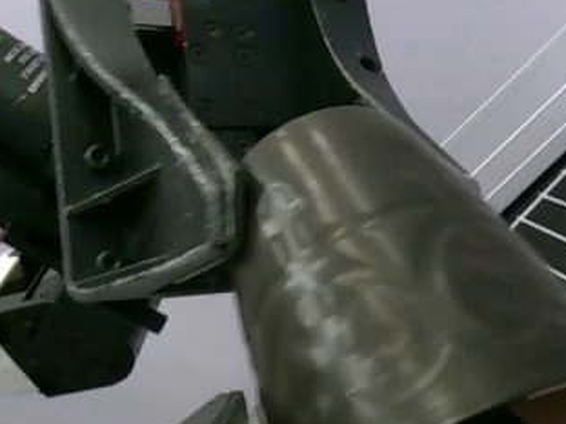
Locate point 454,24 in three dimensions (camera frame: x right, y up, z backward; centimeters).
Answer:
(16.9, 18.3, -71.9)

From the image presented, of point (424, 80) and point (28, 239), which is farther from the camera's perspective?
point (424, 80)

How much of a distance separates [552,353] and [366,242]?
3.4 cm

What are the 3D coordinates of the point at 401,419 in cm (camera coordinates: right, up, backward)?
(1.7, -3.0, -10.2)

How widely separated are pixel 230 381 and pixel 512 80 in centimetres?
43.8

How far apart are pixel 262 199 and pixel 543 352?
5.8 centimetres

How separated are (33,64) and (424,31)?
49.8 centimetres

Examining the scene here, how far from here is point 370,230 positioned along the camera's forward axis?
11.8cm

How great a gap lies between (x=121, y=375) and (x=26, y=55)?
0.150 meters

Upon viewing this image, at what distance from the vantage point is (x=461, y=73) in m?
0.734

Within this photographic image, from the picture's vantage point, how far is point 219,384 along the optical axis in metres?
0.779

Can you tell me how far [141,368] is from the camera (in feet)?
2.481

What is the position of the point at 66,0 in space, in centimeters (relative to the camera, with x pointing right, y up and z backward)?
(-5.4, 5.2, -19.6)

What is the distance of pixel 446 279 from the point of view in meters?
0.110

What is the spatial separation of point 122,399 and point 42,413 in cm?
8.1

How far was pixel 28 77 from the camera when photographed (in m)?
0.288

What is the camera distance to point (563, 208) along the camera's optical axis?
2.025ft

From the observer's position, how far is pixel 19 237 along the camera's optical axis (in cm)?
31.9

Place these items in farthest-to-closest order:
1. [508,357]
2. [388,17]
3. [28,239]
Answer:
[388,17] → [28,239] → [508,357]

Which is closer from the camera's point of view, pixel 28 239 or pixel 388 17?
pixel 28 239

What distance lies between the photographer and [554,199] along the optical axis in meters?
0.635

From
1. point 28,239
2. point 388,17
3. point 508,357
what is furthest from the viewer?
point 388,17
